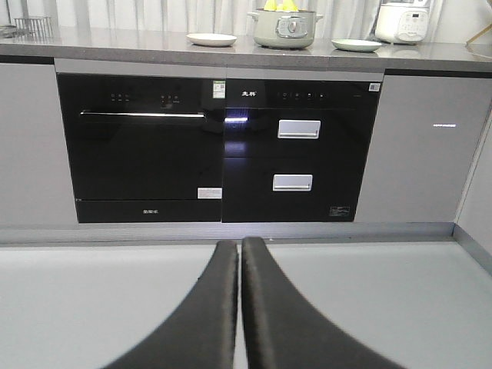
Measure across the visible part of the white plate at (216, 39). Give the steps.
Physical span ≈ 17.8 cm
Edge pixels: (187, 38), (234, 41)
Apparent span = √((234 - 187)² + (41 - 38)²) = 47 px
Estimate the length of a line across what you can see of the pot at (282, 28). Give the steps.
Physical span ≈ 22.5 cm
Edge pixels: (255, 27), (315, 30)
Apparent span = √((315 - 255)² + (30 - 27)²) = 60 px
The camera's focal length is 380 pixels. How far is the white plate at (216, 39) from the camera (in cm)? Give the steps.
Distance = focal length × physical span / apparent span = 380 × 17.8 / 47 = 143.9 cm
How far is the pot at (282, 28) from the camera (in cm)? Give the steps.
Distance = focal length × physical span / apparent span = 380 × 22.5 / 60 = 142.5 cm
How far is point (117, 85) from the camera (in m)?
1.344
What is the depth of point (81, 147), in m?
1.425
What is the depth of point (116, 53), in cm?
129.8
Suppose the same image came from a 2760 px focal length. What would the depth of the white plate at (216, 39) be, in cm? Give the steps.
Distance = focal length × physical span / apparent span = 2760 × 17.8 / 47 = 1045.3 cm
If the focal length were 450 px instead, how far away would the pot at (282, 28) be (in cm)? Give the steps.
Distance = focal length × physical span / apparent span = 450 × 22.5 / 60 = 168.8 cm
